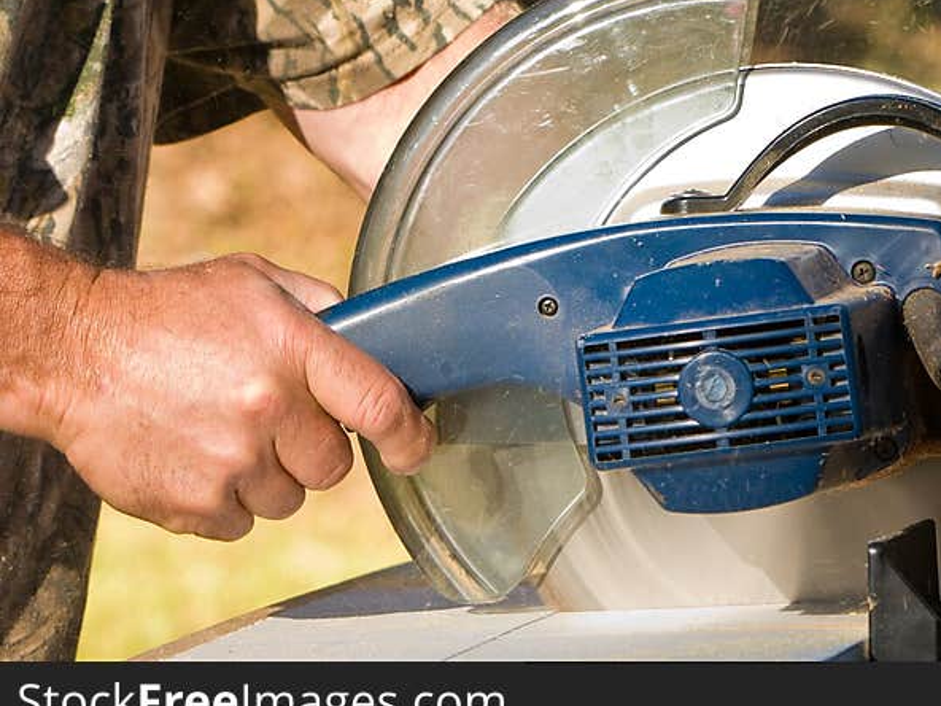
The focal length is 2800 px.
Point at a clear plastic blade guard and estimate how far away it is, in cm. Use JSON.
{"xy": [479, 194], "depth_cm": 123.6}
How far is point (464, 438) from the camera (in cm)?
117.5
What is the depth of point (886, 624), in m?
1.07
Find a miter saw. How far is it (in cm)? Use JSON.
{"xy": [817, 347], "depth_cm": 104.6}
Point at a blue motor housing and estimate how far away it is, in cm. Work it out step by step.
Position in the image: (744, 377)
Endpoints: (585, 406), (903, 352)
Apparent size = √((903 − 585)² + (406 − 352)²) = 323 px
Real size ≈ 12.1 cm
Distance = focal length × real size / apparent size = 2800 × 12.1 / 323 = 104.9 cm
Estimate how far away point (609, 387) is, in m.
1.07
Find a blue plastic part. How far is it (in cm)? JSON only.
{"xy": [801, 259], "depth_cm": 106.0}
